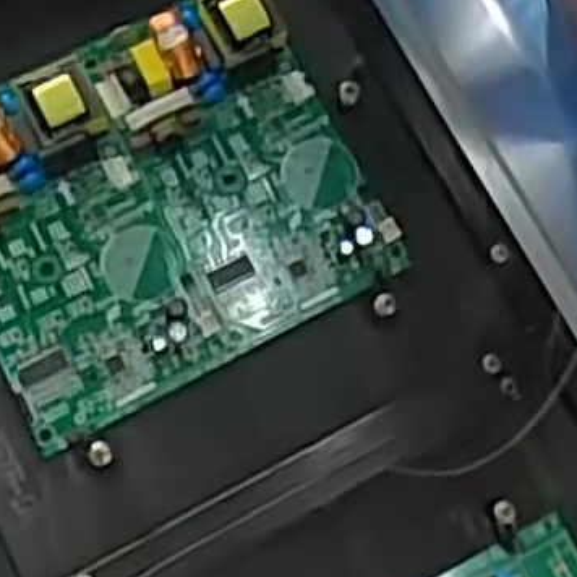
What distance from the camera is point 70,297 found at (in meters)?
0.410

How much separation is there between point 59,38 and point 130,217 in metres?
0.079

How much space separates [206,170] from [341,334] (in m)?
0.081

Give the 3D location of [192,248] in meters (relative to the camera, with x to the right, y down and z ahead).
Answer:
(-0.036, -0.015, 0.416)

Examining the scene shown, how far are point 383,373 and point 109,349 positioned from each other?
10.1 cm

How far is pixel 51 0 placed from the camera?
0.428 m

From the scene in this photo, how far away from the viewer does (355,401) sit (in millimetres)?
408

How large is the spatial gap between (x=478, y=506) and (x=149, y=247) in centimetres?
15.4

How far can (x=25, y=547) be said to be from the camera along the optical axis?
395mm

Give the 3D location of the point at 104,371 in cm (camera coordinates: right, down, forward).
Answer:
(-6.8, 3.0, 40.8)

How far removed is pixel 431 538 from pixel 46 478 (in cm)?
14.0

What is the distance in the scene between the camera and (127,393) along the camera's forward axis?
408 millimetres

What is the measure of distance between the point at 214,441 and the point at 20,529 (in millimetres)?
75

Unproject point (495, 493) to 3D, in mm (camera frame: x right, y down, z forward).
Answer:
(75, 74, 407)

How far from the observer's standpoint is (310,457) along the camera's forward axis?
1.314 feet

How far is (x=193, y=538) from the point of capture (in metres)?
0.393

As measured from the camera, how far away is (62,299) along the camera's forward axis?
16.15 inches

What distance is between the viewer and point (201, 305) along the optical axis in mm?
411
